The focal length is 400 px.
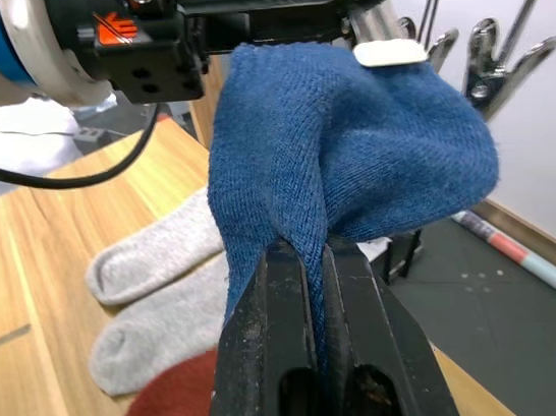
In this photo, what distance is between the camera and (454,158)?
0.371ft

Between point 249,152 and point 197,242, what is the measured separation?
0.301 metres

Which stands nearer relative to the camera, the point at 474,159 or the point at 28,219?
the point at 474,159

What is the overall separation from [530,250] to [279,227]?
1158mm

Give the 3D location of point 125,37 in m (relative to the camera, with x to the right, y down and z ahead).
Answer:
(-0.048, -0.054, 0.124)

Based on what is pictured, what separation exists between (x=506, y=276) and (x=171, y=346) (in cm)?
99.7

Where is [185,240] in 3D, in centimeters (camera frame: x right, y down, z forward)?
(-9.1, 3.3, 40.0)

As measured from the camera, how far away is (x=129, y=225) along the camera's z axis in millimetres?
427

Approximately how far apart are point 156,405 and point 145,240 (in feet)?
0.558

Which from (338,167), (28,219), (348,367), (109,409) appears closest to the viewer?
(348,367)

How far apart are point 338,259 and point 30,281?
15.82 inches

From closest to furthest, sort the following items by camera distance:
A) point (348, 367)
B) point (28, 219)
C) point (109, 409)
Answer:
1. point (348, 367)
2. point (109, 409)
3. point (28, 219)

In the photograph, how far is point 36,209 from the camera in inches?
18.31

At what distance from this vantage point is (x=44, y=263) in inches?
15.74

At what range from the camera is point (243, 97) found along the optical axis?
0.383 feet

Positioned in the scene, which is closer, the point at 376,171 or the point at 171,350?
the point at 376,171

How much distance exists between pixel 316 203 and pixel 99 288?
321 mm

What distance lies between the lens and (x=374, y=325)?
0.065 meters

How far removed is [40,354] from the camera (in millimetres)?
327

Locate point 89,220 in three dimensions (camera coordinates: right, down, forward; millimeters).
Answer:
(-209, 14, 440)

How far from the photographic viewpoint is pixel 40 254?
0.410 m

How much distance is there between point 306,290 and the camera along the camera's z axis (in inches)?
2.89

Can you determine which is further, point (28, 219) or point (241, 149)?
point (28, 219)
